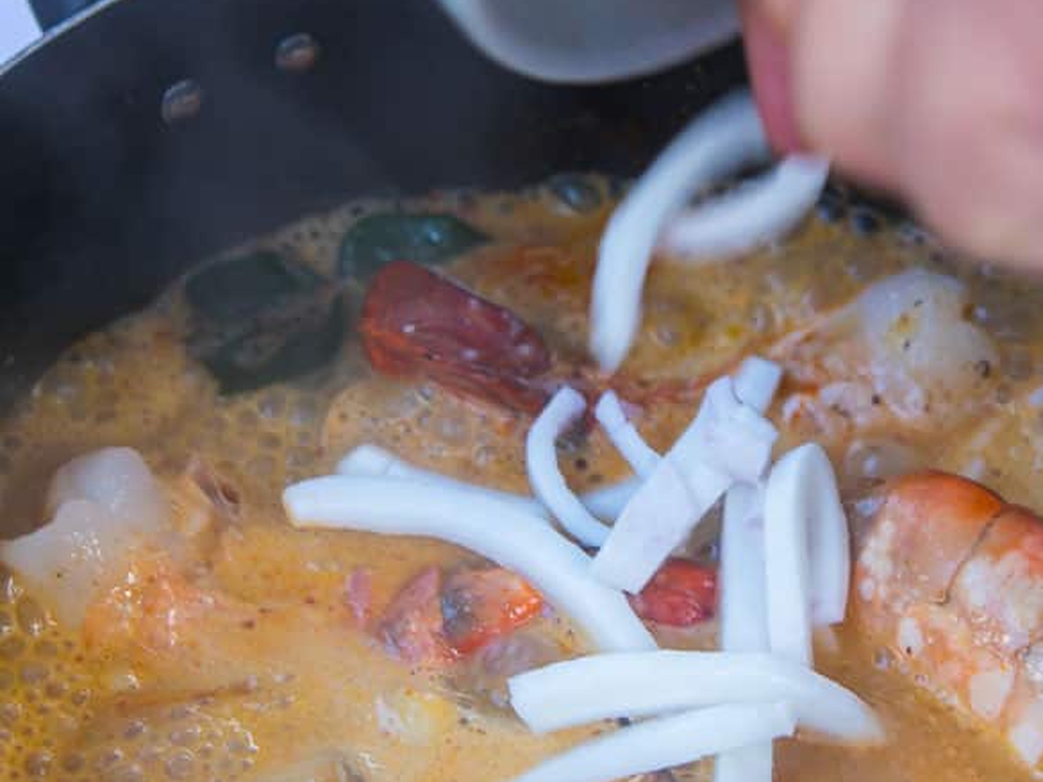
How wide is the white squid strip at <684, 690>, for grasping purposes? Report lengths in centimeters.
0.8 centimeters, roughly.

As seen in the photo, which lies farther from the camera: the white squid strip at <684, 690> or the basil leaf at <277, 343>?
The more distant is the basil leaf.

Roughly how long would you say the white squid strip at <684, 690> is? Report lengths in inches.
I'd put the white squid strip at <684, 690> at 1.9 inches.

